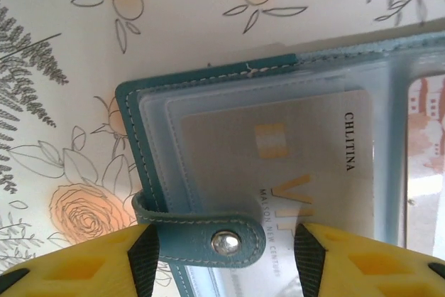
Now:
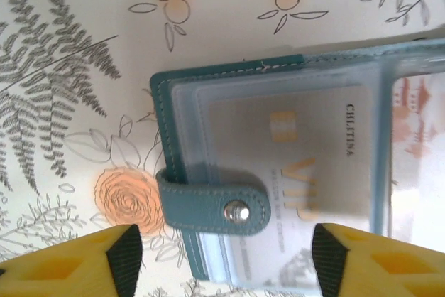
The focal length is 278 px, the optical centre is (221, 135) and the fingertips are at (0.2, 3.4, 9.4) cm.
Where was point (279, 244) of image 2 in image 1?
[273, 268]
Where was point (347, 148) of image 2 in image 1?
[347, 162]
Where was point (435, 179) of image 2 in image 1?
out of view
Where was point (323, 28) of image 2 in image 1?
[303, 27]
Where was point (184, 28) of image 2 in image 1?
[138, 26]
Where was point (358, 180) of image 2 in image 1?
[360, 196]
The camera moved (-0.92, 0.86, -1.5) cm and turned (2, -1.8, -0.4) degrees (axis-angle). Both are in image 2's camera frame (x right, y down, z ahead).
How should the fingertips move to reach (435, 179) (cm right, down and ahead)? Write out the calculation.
In image 1: out of view, so can't triangulate
Depth: about 9.2 cm
Right of the camera = (x - centre x) * depth / focal length = (435 - 221) * 9.2 / 278 = 7.1 cm
Down from the camera = (y - centre y) * depth / focal length = (179 - 135) * 9.2 / 278 = 1.5 cm
From the fingertips = (right, down, depth) - fingertips = (7.1, 1.5, 9.2) - (0.2, 3.4, 9.4) = (6.9, -1.9, -0.2) cm
Would the fingertips close on that exact spot? no
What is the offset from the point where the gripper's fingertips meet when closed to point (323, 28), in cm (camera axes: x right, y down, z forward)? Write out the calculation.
In image 1: (303, 27)
Lens distortion: small, but the shift is too small to rely on once the turn is undone
Depth: about 9.2 cm
Right of the camera = (x - centre x) * depth / focal length = (323 - 221) * 9.2 / 278 = 3.4 cm
Down from the camera = (y - centre y) * depth / focal length = (28 - 135) * 9.2 / 278 = -3.5 cm
From the fingertips = (right, down, depth) - fingertips = (3.4, -3.5, 9.2) - (0.2, 3.4, 9.4) = (3.2, -6.9, -0.2) cm
Would the fingertips close on that exact spot? no
